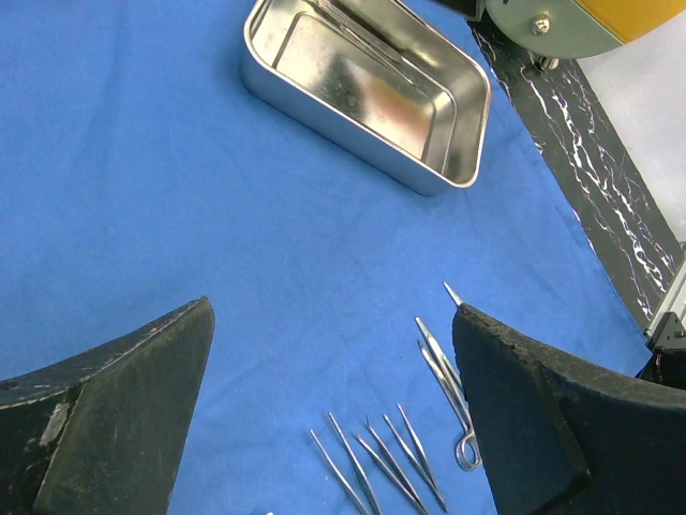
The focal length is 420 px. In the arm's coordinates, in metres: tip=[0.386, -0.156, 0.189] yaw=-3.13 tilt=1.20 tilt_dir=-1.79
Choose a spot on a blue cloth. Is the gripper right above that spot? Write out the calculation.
Blue cloth: pixel (158, 188)
Going straight down, the gripper lands at: (213, 344)
Gap right in the picture: about -0.048 m
Gap up in the picture: about 0.107 m
Picture right, in the arm's axes = (cos(yaw), sin(yaw)) = (cos(-3.13), sin(-3.13)) = (-1.000, -0.012)
Picture up, in the arm's axes = (-sin(yaw), cos(yaw)) = (0.012, -1.000)
Move = gap right * picture right + gap up * picture up = -0.048 * (-1.000, -0.012) + 0.107 * (0.012, -1.000) = (0.049, -0.106) m
New position = tip + move = (0.386, -0.156) + (0.049, -0.106) = (0.435, -0.262) m
Length of the move = sqrt(0.049^2 + (-0.106)^2) = 0.117 m
Lined up (within 0.02 m)? 0.117 >= 0.02, so no
